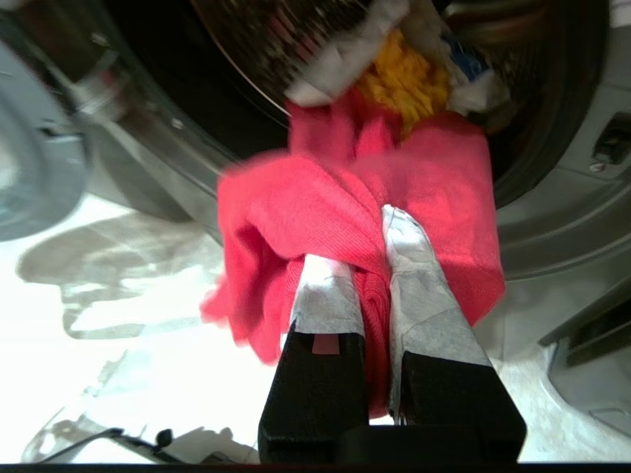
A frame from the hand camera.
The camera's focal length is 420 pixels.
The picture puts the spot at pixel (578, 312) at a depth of 42.6 centimeters.
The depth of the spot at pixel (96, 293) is 95.2 centimeters.
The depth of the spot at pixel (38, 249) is 103.8 centimeters.
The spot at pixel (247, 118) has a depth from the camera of 53.9 centimeters.
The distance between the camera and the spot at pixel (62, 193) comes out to 54.3 centimeters.
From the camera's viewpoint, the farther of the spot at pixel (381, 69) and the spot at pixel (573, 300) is the spot at pixel (381, 69).
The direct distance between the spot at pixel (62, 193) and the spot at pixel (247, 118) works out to 25.0 centimeters.
